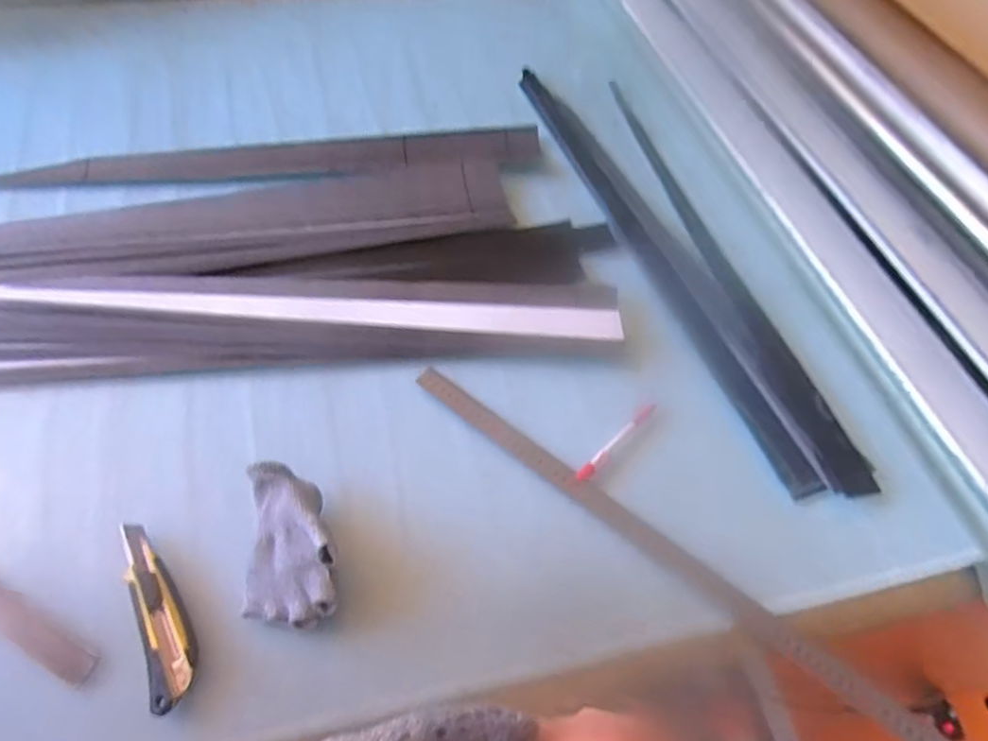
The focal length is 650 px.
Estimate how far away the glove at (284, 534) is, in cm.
57.1
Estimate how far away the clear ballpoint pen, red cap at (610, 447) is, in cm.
68.1
